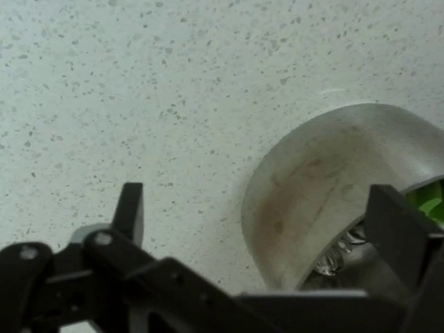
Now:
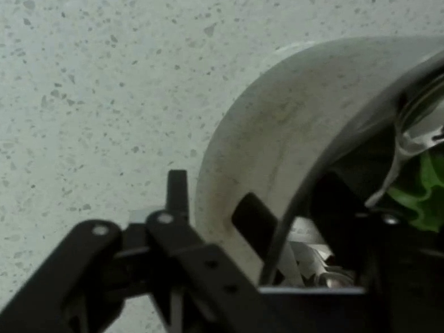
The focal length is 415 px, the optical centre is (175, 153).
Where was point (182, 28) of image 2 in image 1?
[265, 77]
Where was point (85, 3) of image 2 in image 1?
[205, 54]
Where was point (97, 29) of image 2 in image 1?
[208, 72]
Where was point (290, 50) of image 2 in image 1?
[333, 100]
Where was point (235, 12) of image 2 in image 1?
[304, 71]
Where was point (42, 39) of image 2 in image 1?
[170, 75]
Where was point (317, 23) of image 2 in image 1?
[357, 84]
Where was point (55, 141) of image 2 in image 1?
[161, 141]
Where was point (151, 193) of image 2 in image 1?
[215, 180]
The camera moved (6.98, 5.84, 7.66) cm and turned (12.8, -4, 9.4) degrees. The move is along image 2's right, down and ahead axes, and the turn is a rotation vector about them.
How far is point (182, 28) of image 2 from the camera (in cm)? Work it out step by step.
Same point in image 1: (265, 77)
Lens distortion: small
Without the rotation = (265, 77) rotated by (-12.8, 4, -9.4) degrees = (288, 154)
Shift in y = 154 − 28 = 126 px
Pixels from centre = 154 − 153 = 1 px
Depth = (focal length × move down − pixels from centre × move ahead) / shift = (415 × 5.84 − 1 × 7.66) / 126 = (2423.6 − 7.66) / 126 = 2415.94 / 126 = 19.2 cm
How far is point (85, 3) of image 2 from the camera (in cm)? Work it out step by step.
Same point in image 1: (205, 54)
Lens distortion: small
Without the rotation = (205, 54) rotated by (-12.8, 4, -9.4) degrees = (224, 142)
Shift in x = 224 − 85 = 139 px
Pixels from centre = 224 − 175 = 49 px
Depth = (focal length × move right − pixels from centre × move ahead) / shift = (415 × 6.98 − 49 × 7.66) / 139 = (2896.7 − 375.34) / 139 = 2521.36 / 139 = 18.1 cm
